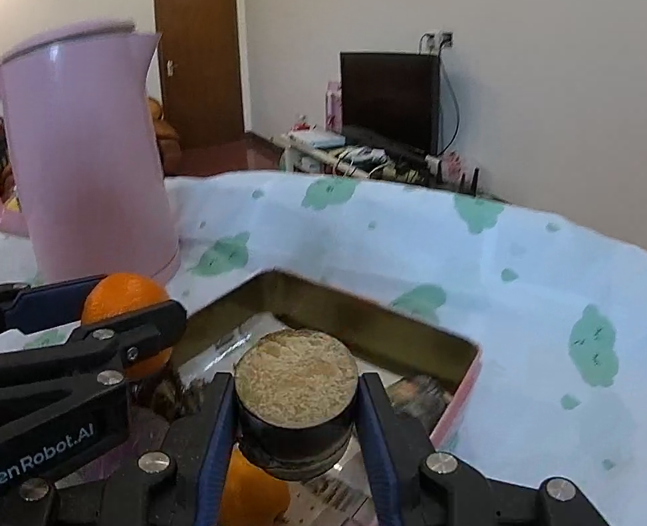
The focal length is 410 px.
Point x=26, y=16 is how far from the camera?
approximately 107.1 inches
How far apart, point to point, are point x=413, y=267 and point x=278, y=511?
approximately 8.6 inches
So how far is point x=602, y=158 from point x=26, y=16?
approximately 185.5 inches
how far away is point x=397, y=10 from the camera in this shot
approximately 69.0 inches
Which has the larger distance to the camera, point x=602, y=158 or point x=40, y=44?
point x=602, y=158
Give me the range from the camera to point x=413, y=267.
approximately 12.6 inches
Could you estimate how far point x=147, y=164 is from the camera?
approximately 12.0 inches
